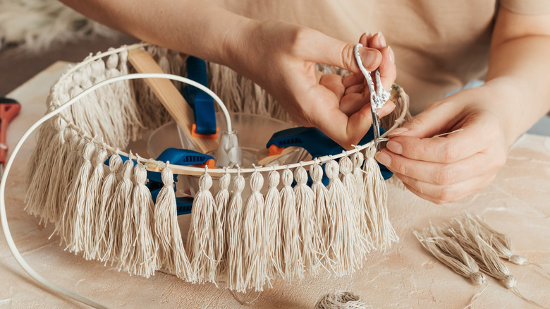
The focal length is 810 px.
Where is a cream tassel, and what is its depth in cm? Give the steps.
Location: (254, 237)
Edges: (254, 289), (255, 172)
Size in the image = sqrt((255 - 254)**2 + (289 - 172)**2) = 117 px
Real size ~ 9.8 cm
Depth = focal length * real size / size in the image = 810 * 9.8 / 117 = 67.8 cm
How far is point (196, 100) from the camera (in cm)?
86.3
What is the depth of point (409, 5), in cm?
96.2
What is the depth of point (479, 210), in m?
0.86
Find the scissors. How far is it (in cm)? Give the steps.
Location: (374, 94)
Edges: (361, 44), (377, 147)
Size in the image = sqrt((377 - 361)**2 + (147 - 44)**2) = 104 px
Real size ~ 9.5 cm
Depth = focal length * real size / size in the image = 810 * 9.5 / 104 = 74.0 cm
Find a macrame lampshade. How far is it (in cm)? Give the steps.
Location: (223, 200)
Edges: (37, 149), (395, 236)
Size in the image = sqrt((395 - 37)**2 + (236 - 149)**2) = 368 px
Real size ~ 31.9 cm
Depth = focal length * real size / size in the image = 810 * 31.9 / 368 = 70.2 cm
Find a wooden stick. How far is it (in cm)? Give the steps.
Location: (170, 99)
Edges: (133, 49), (209, 151)
Size in the image = sqrt((209 - 133)**2 + (151 - 49)**2) = 127 px
Real size ~ 13.7 cm
Depth = focal length * real size / size in the image = 810 * 13.7 / 127 = 87.4 cm
